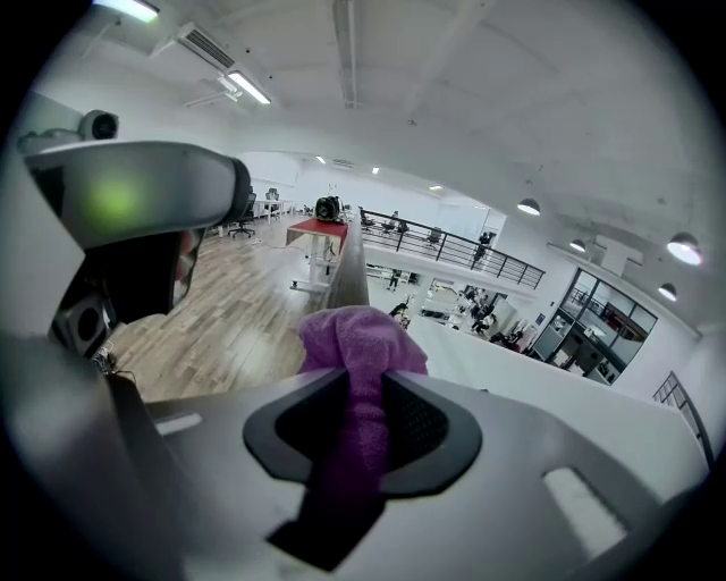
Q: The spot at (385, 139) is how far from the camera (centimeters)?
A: It's 312.9 cm away.
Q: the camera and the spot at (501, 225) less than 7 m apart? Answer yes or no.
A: yes
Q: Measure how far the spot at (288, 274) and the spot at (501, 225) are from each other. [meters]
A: 5.943 m or so.
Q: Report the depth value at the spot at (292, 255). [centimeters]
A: The spot at (292, 255) sits about 312.8 cm away.
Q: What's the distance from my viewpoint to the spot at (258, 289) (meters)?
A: 1.930 m, roughly.
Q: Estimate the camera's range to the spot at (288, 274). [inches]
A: The depth is 96.4 in.
